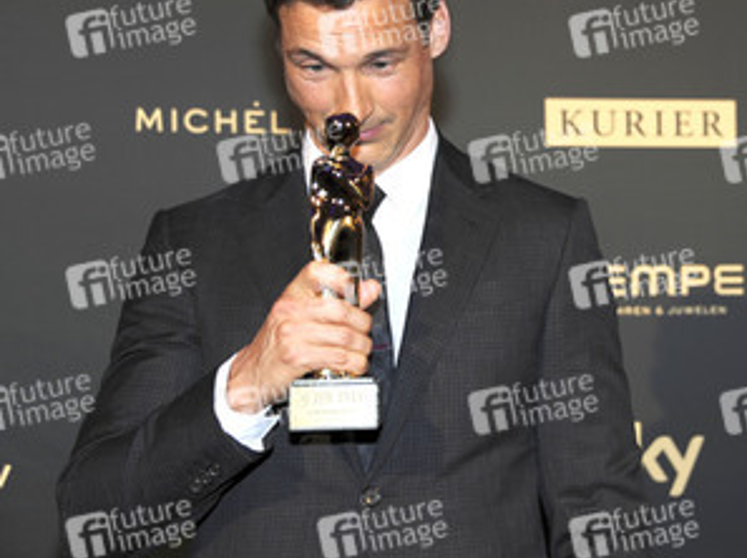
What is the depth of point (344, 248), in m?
1.765
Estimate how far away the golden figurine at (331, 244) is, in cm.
180.0
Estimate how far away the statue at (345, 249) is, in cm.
180.0
